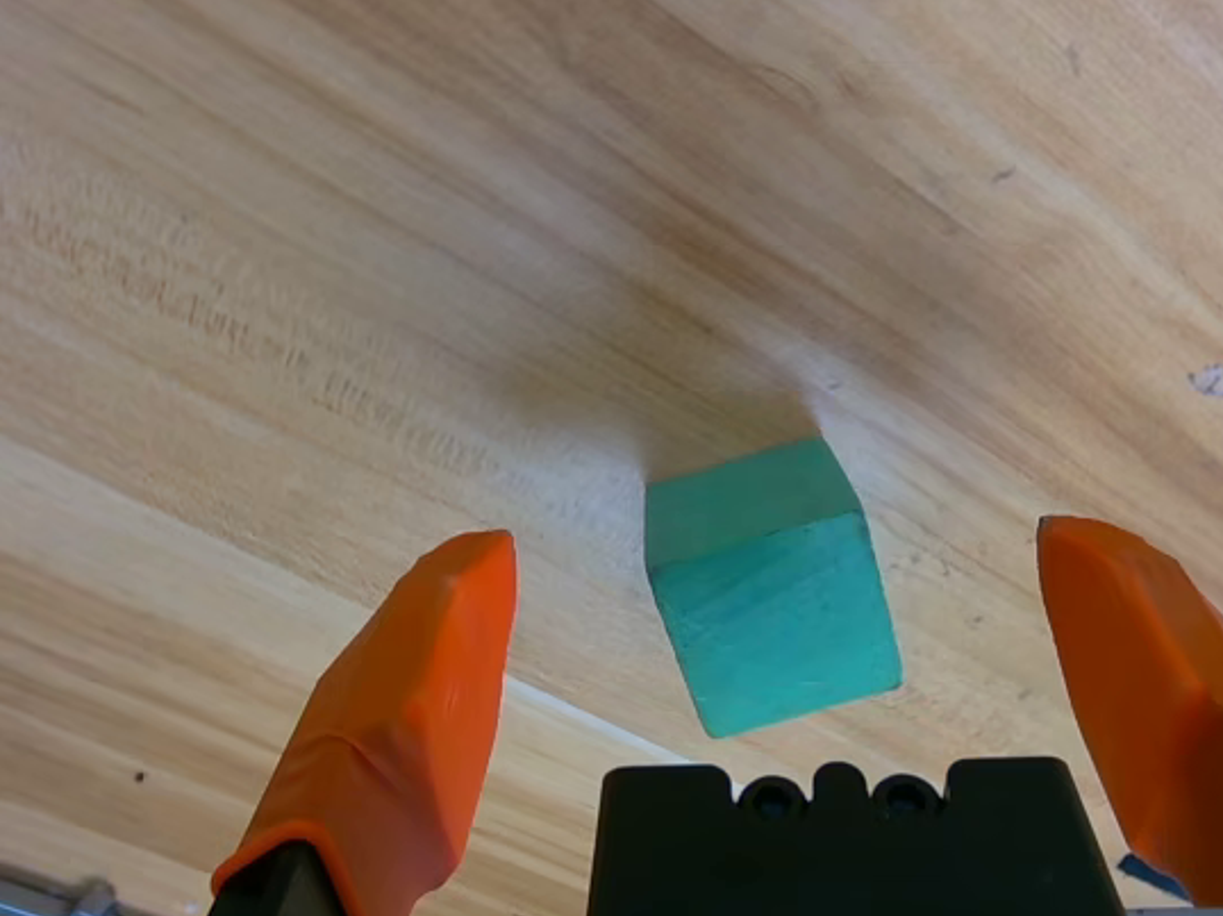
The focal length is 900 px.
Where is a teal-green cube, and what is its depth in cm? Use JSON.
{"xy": [758, 544], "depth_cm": 16.0}
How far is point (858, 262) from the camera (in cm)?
18.2
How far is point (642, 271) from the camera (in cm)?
17.9
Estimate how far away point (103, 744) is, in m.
0.211
